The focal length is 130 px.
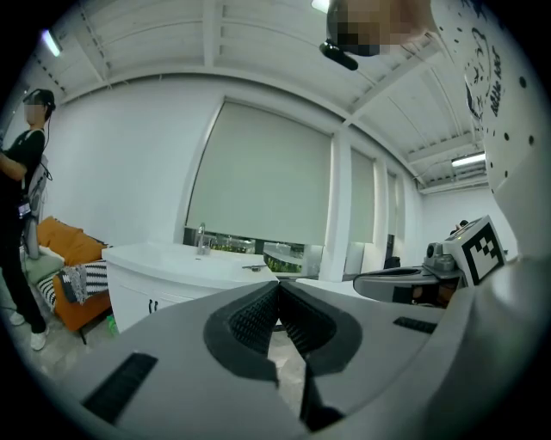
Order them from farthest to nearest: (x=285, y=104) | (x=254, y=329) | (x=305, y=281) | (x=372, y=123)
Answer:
(x=372, y=123), (x=285, y=104), (x=305, y=281), (x=254, y=329)

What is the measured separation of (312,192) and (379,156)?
161.2 cm

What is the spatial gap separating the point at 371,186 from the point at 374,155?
0.571 metres

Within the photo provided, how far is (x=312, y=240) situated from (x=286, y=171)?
2.728 feet

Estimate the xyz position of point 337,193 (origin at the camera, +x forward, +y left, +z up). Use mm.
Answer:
(1460, -739, 291)

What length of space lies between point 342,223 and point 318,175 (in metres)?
0.645

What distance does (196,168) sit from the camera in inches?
43.44

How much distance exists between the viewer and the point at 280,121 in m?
1.399

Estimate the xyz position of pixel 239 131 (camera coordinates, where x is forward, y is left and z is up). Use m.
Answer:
(1.249, 0.385, 0.955)

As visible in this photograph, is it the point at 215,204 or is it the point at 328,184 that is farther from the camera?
the point at 328,184

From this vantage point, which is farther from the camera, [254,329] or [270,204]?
[270,204]

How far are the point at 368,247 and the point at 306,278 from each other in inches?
46.28

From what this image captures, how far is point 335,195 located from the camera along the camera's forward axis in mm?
1476

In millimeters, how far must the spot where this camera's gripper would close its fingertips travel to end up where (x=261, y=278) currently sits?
653

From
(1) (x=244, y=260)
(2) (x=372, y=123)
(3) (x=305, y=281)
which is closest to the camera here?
(1) (x=244, y=260)

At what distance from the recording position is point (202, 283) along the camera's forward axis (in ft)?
1.728

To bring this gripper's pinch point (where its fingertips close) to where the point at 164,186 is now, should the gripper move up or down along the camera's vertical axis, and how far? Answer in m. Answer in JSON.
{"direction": "up", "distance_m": 0.315}

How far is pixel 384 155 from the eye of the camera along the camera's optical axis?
1.768m

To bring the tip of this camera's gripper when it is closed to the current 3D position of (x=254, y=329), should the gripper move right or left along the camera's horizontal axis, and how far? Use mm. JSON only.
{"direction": "left", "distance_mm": 21}

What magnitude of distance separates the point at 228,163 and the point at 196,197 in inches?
17.75

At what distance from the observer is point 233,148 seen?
4.024 ft

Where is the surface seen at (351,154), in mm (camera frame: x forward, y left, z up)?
(1741, -1188, 994)

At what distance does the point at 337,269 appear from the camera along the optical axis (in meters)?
1.361

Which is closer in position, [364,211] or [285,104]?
[285,104]

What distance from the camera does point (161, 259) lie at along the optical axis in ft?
2.378

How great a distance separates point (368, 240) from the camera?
5.725ft

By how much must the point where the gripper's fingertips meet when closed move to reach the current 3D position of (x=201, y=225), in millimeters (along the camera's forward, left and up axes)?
(713, 513, 2)
